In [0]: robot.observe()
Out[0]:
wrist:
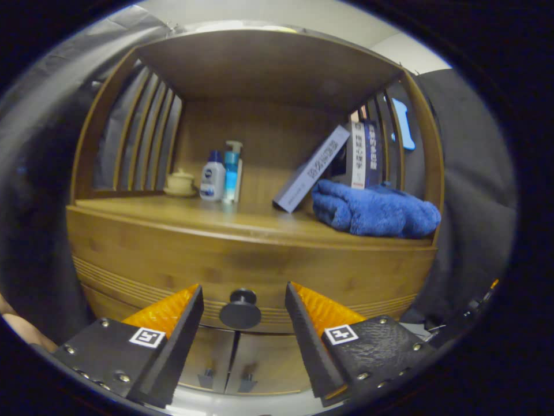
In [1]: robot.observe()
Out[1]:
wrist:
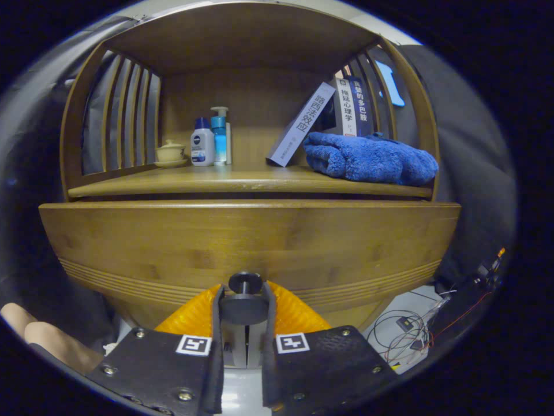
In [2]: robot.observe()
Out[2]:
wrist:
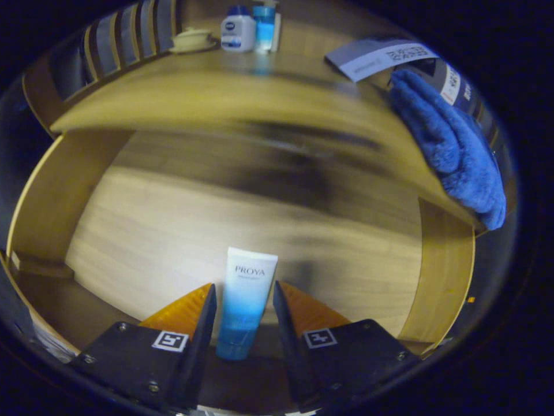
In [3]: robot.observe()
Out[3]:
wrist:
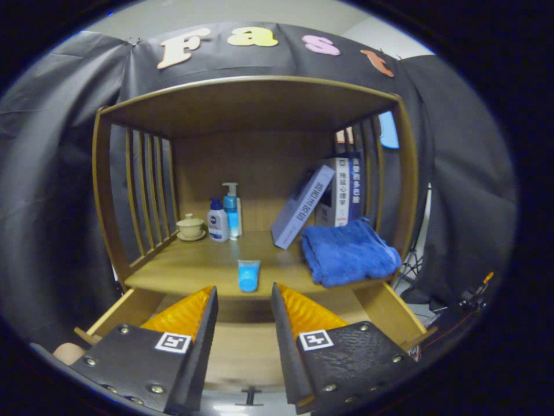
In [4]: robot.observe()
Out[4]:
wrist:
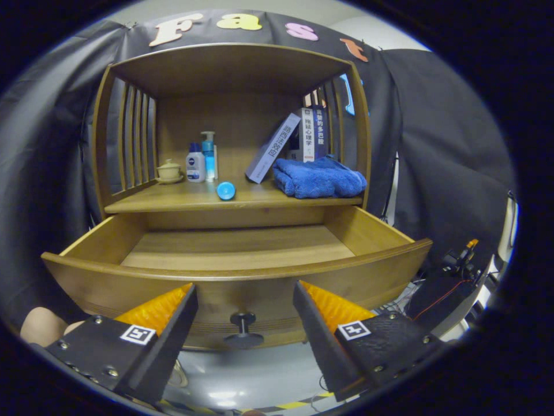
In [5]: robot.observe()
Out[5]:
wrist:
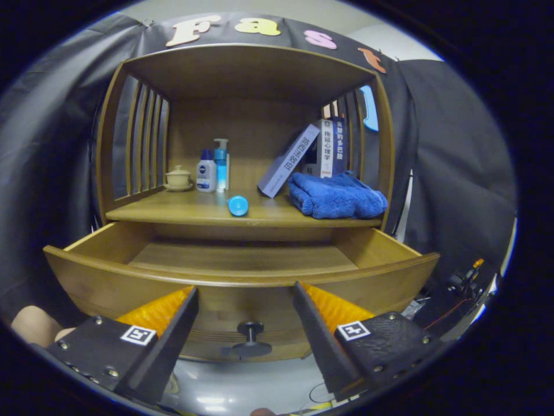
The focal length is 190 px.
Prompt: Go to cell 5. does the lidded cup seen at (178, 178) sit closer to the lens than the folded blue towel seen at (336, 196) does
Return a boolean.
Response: False

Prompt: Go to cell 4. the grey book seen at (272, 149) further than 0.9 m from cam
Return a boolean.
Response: False

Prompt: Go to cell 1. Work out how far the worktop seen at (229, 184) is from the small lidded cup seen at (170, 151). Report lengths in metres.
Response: 0.334

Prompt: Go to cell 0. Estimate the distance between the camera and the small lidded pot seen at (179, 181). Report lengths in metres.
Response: 0.426

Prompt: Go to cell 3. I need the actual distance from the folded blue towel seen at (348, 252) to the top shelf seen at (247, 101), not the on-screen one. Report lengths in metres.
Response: 0.385

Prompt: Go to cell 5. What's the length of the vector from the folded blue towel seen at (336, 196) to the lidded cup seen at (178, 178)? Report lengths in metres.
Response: 0.441

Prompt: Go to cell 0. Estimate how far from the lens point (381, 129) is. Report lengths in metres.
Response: 0.362

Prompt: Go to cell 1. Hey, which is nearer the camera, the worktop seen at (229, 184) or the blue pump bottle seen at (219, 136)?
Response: worktop

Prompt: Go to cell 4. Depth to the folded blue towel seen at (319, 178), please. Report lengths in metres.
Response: 0.345

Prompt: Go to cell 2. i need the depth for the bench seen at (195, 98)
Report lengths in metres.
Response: 0.107

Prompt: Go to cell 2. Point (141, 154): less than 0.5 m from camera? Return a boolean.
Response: True

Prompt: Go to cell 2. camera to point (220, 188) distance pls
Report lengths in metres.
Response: 0.206

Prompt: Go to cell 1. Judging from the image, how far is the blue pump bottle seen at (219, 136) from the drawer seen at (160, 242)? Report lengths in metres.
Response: 0.387

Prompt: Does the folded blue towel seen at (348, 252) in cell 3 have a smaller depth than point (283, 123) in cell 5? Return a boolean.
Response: True

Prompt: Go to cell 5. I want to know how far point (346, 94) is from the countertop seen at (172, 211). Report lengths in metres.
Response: 0.569

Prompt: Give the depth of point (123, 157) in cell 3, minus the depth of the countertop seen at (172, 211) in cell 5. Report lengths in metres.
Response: 0.269

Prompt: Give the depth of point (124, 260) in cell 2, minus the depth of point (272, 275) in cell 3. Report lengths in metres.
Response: -0.186

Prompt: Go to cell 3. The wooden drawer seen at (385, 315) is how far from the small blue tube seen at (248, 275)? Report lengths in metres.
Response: 0.298

